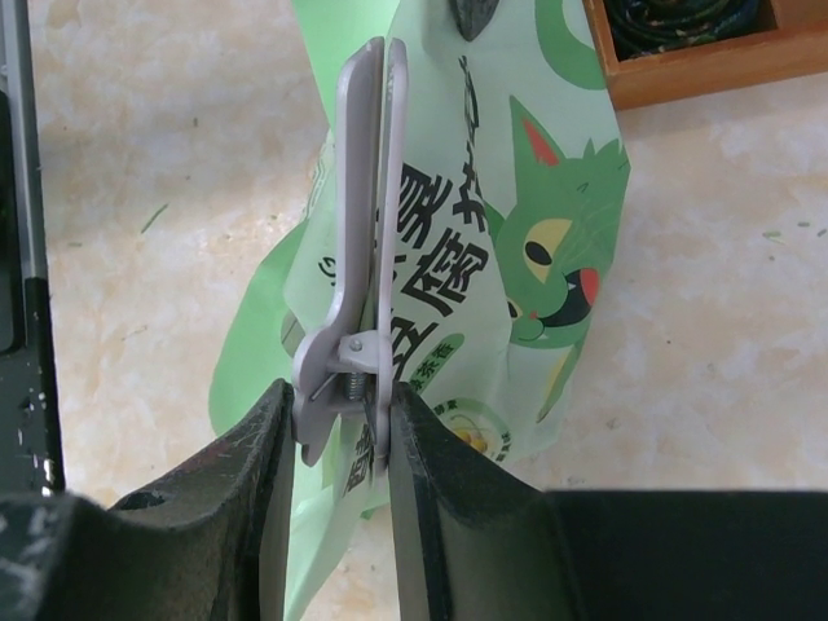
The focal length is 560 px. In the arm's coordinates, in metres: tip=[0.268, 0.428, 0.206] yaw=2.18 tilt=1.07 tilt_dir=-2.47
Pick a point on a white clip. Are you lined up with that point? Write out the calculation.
White clip: pixel (344, 355)
Spot straight below the gripper: (347, 391)
Error right in the picture ≈ 0.002 m
Error up in the picture ≈ 0.007 m
Picture right, in the arm's axes = (cos(yaw), sin(yaw)) = (cos(2.18), sin(2.18)) = (-0.572, 0.820)
Picture up, in the arm's axes = (-sin(yaw), cos(yaw)) = (-0.820, -0.572)
Move = error right * picture right + error up * picture up = 0.002 * (-0.572, 0.820) + 0.007 * (-0.820, -0.572) = (-0.007, -0.002) m
New position = tip + move = (0.268, 0.428) + (-0.007, -0.002) = (0.261, 0.426) m
Length of the move = sqrt((-0.007)^2 + (-0.002)^2) = 0.007 m
Lined up (within 0.02 m)? 0.007 < 0.02, so yes
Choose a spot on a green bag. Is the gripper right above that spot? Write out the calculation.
Green bag: pixel (516, 162)
Spot straight below the gripper: (347, 391)
Error right in the picture ≈ 0.057 m
Error up in the picture ≈ 0.088 m
Picture right, in the arm's axes = (cos(yaw), sin(yaw)) = (cos(2.18), sin(2.18)) = (-0.572, 0.820)
Picture up, in the arm's axes = (-sin(yaw), cos(yaw)) = (-0.820, -0.572)
Move = error right * picture right + error up * picture up = 0.057 * (-0.572, 0.820) + 0.088 * (-0.820, -0.572) = (-0.105, -0.004) m
New position = tip + move = (0.268, 0.428) + (-0.105, -0.004) = (0.163, 0.424) m
Length of the move = sqrt((-0.105)^2 + (-0.004)^2) = 0.105 m
Lined up (within 0.02 m)? 0.105 >= 0.02, so no
